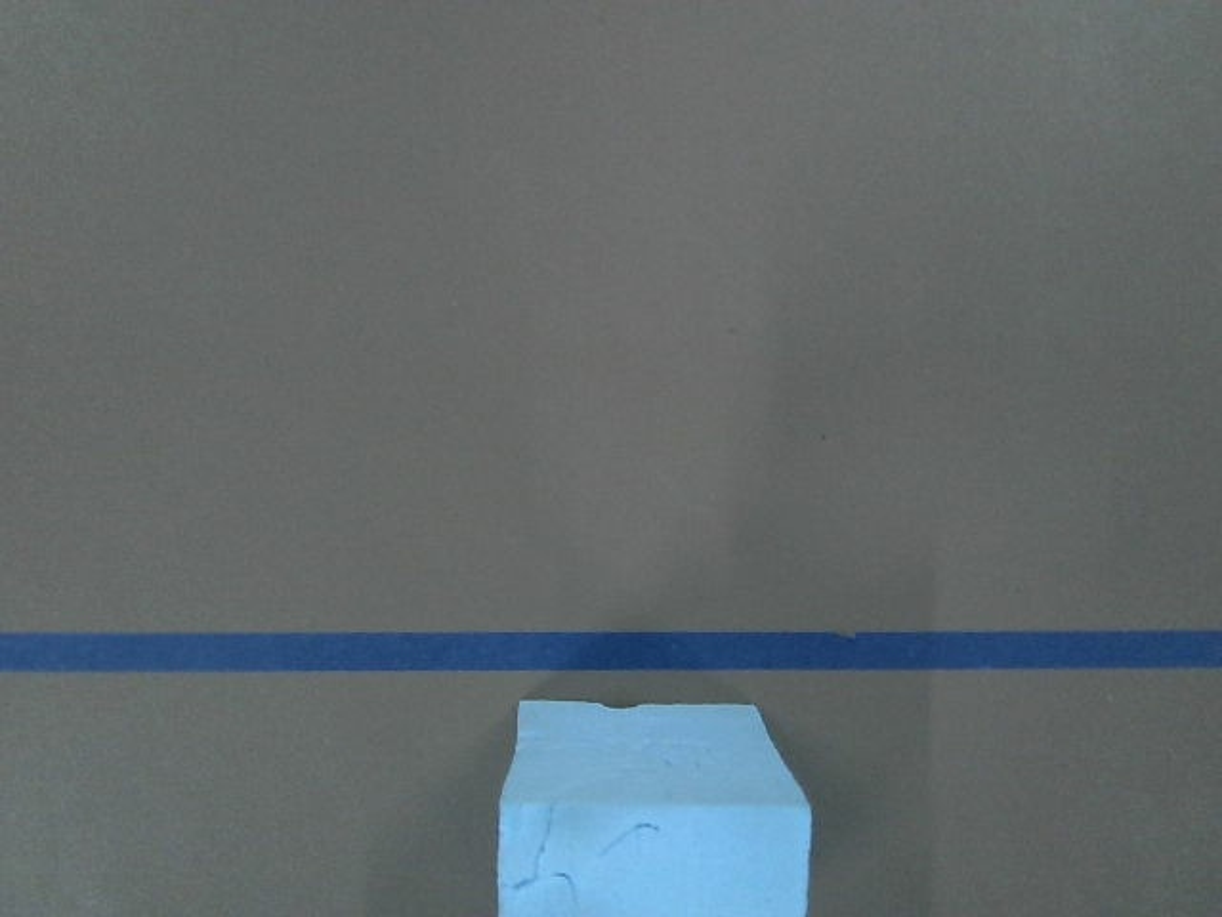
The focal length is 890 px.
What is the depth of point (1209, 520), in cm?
22.8
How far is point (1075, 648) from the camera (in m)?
0.229
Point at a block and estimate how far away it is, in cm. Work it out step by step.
Pixel: (655, 810)
Opposite edges: (501, 809), (808, 809)
Apparent span = 808 − 501 = 307 px
Physical span ≈ 5.9 cm
Distance = focal length × physical span / apparent span = 890 × 5.9 / 307 = 17.1 cm
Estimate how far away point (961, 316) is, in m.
0.222
